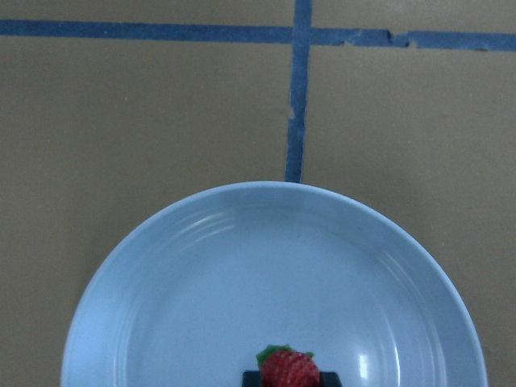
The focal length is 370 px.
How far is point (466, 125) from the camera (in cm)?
20.0
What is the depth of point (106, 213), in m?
0.211
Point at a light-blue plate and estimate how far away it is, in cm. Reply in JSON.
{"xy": [243, 268], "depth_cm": 20.1}
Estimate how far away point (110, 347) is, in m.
0.193
